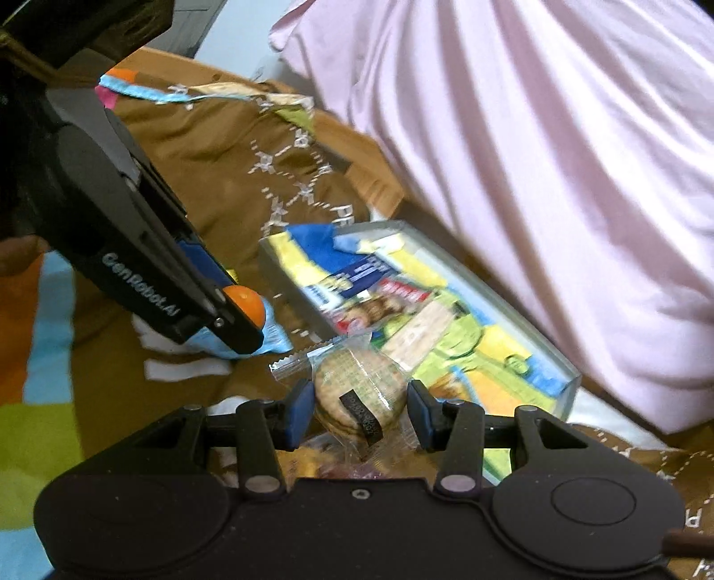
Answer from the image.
Camera distance of the spot at column 575, row 249? Tell me briefly.
Answer:
Around 39.5 centimetres.
Estimate how far from the lens the spot at column 286, row 193 is. Tell me briefly.
Answer:
Somewhere near 40.4 centimetres.
I'm checking: the spot at column 101, row 297 further than 9.6 centimetres from the camera? (Y/N)
Answer:
Y
What is the distance between the camera and the spot at column 283, row 290? Tell me briefly.
Answer:
Estimated at 32.9 centimetres.
the spot at column 316, row 114 further than 100 centimetres from cam
(Y/N)
Answer:
N
Guess how far the spot at column 392, row 140 is from the lens. Answer in a sentence.
Answer:
The camera is 49.4 centimetres from the spot at column 392, row 140.
Estimate the distance between the camera and the spot at column 579, row 199. Tell me briefly.
Answer:
Its depth is about 39.9 centimetres.
